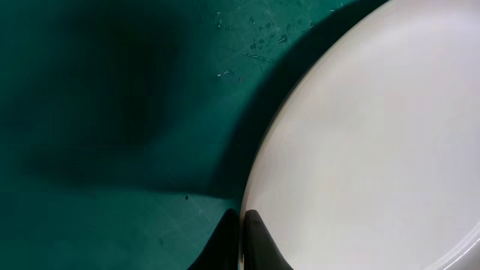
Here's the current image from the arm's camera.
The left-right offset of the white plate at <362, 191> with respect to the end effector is 2.4 inches right.
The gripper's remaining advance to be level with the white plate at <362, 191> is 0.9 inches.
